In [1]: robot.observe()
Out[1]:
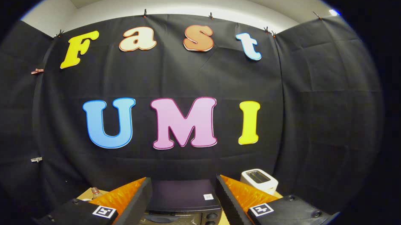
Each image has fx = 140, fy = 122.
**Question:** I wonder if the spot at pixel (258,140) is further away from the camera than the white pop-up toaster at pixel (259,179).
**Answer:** yes

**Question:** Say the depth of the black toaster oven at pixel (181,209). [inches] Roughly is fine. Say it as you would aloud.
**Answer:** thirteen inches

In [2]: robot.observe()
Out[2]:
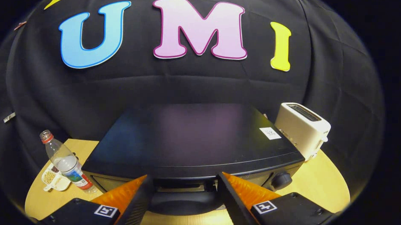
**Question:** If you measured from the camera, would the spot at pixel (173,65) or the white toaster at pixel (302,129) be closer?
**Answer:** the white toaster at pixel (302,129)

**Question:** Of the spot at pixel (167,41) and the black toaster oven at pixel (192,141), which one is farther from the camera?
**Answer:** the spot at pixel (167,41)

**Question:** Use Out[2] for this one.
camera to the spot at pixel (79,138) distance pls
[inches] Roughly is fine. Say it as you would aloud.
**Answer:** eighteen inches

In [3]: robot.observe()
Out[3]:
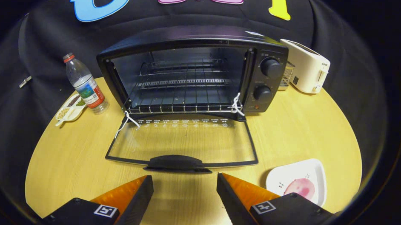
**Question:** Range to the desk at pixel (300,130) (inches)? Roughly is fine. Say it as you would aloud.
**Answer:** eleven inches

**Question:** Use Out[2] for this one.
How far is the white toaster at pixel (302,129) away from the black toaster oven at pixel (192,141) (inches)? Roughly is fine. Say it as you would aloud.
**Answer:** fourteen inches

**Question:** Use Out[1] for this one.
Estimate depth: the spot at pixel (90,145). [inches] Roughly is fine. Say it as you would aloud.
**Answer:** twenty-three inches

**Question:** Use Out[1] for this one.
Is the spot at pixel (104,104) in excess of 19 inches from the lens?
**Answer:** yes

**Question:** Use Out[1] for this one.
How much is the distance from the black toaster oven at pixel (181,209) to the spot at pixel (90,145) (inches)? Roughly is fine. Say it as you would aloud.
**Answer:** twenty-six inches

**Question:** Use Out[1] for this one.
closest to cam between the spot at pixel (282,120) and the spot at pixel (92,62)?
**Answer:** the spot at pixel (92,62)

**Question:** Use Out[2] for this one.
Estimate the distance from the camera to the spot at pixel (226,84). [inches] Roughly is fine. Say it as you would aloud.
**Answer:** twenty-one inches

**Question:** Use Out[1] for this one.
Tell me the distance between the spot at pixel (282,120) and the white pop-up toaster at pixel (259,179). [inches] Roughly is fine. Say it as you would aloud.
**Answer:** twenty-three inches

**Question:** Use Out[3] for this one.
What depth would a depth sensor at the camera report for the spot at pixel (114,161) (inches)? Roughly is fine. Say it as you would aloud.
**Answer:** nine inches

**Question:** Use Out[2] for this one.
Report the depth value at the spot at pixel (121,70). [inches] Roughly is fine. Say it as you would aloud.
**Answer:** sixteen inches

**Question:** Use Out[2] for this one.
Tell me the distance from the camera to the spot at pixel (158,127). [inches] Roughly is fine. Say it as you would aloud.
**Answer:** nine inches

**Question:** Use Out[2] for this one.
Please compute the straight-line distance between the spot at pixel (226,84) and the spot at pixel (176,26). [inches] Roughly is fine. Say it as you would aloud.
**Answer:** thirteen inches

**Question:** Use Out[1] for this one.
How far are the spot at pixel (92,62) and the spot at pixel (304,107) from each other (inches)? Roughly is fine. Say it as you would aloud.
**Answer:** fifty-seven inches

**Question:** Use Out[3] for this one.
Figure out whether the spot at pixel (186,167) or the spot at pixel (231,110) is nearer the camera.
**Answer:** the spot at pixel (186,167)

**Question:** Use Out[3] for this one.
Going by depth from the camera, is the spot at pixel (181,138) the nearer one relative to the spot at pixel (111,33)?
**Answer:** yes

